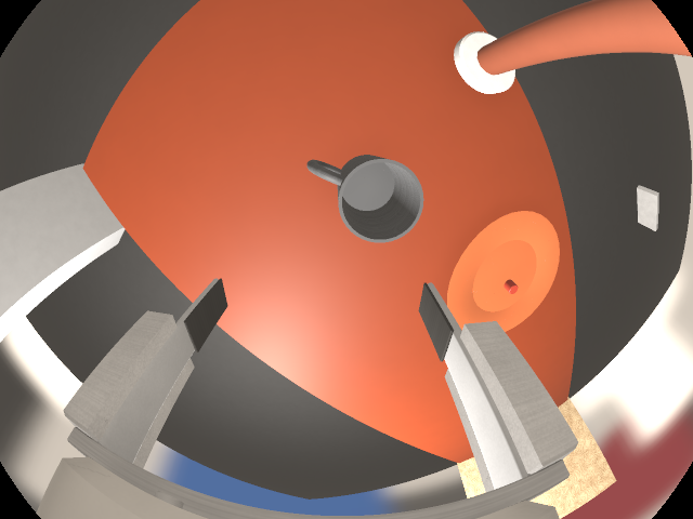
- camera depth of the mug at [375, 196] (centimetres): 30.3
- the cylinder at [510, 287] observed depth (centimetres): 35.6
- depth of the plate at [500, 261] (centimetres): 35.3
